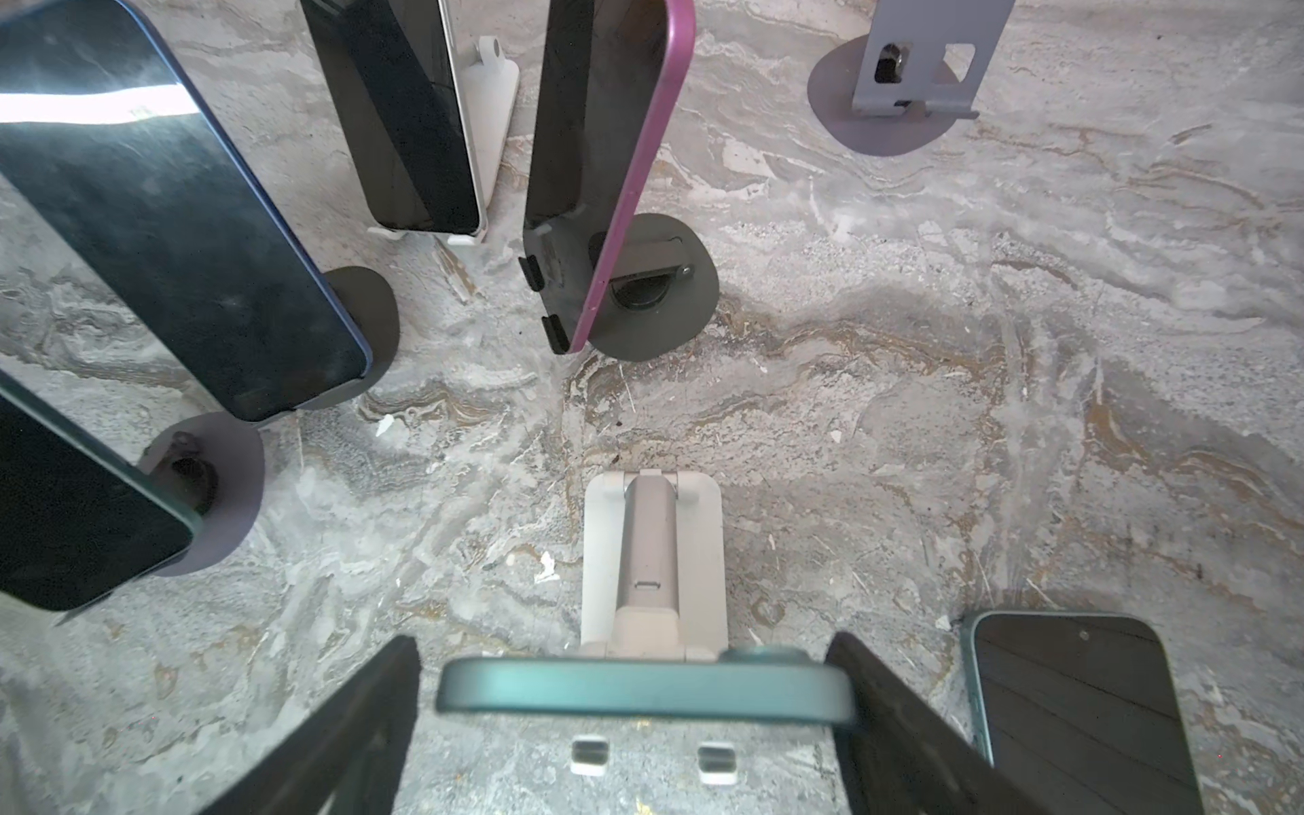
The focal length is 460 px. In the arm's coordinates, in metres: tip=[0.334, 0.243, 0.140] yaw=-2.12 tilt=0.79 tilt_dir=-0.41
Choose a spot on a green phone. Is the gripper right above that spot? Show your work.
Green phone: at (646, 695)
Where the gripper would land: (614, 660)
Offset right in the picture ≈ 0.009 m
Offset up in the picture ≈ -0.001 m
Picture right, in the arm's axes = (cos(yaw), sin(yaw)) = (cos(-2.12), sin(-2.12)) = (-0.522, -0.853)
Picture up, in the arm's axes = (-sin(yaw), cos(yaw)) = (0.853, -0.522)
Move = offset right × picture right + offset up × picture up = 0.009 × (-0.522, -0.853) + (-0.001) × (0.853, -0.522) = (-0.006, -0.007) m
New position = tip + move = (0.334, 0.243) + (-0.006, -0.007) = (0.328, 0.236) m
Distance to move = √((-0.006)² + (-0.007)²) = 0.009 m
Lined up (within 0.02 m)? 0.009 < 0.02, so yes
